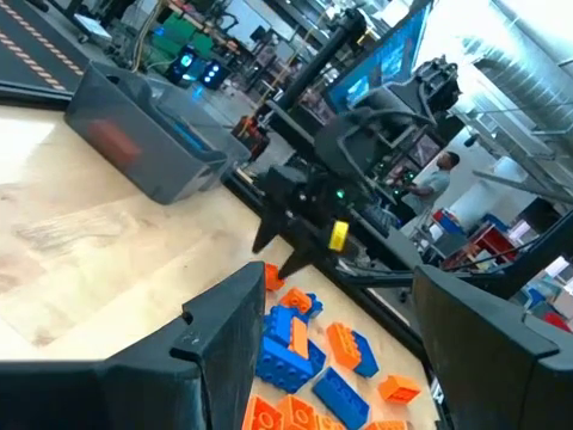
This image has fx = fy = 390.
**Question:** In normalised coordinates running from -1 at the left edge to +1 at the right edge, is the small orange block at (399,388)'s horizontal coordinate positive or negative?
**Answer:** positive

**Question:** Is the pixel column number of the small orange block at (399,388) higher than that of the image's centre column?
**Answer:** yes

